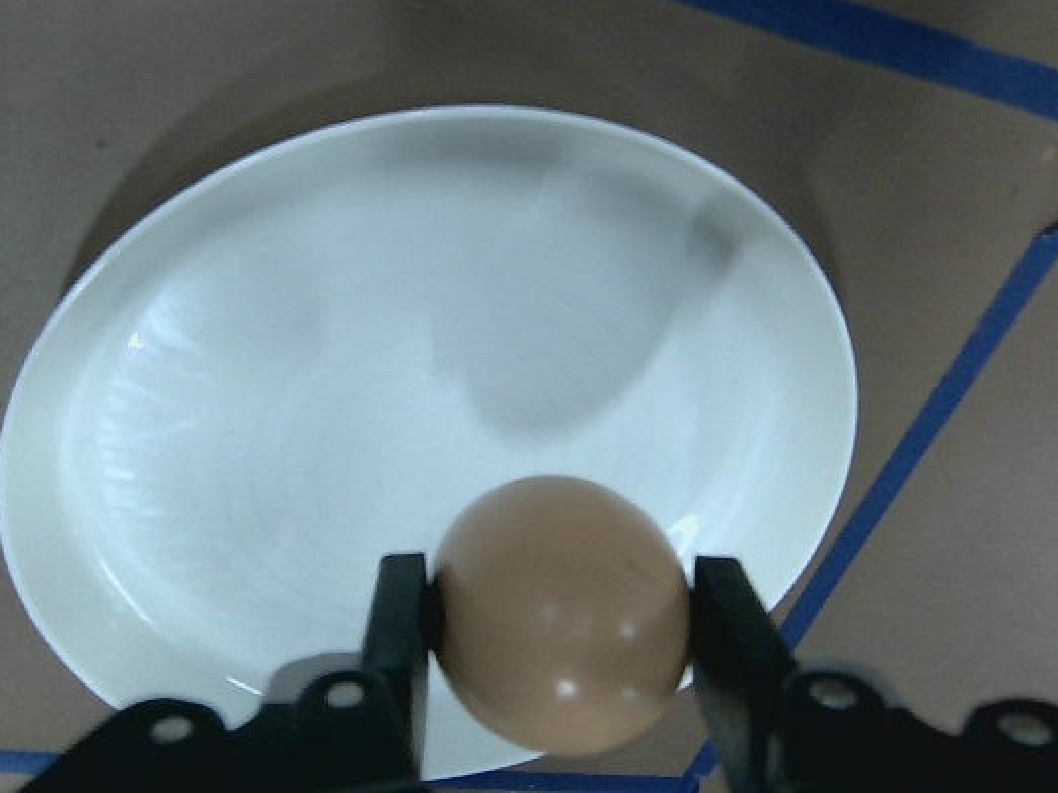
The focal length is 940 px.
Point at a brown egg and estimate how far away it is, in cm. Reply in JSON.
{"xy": [564, 585], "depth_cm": 13.7}
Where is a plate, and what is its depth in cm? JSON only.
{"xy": [410, 311], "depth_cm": 19.5}
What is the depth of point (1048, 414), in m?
0.248
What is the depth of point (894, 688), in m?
0.301
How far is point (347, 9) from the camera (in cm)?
16.7
